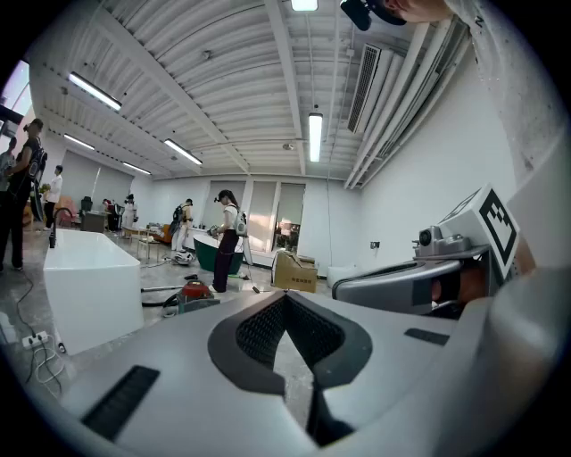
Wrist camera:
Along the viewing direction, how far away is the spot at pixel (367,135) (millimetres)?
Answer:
1655 millimetres
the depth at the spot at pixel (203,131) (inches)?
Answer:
92.6 inches
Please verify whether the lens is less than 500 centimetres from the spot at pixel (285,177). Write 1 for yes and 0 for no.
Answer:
1
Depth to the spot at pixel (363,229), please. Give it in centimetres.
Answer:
304.7 centimetres
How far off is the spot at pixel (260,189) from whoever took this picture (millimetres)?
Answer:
4111 millimetres
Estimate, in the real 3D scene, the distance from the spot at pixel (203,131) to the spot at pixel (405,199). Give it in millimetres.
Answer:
3992 millimetres
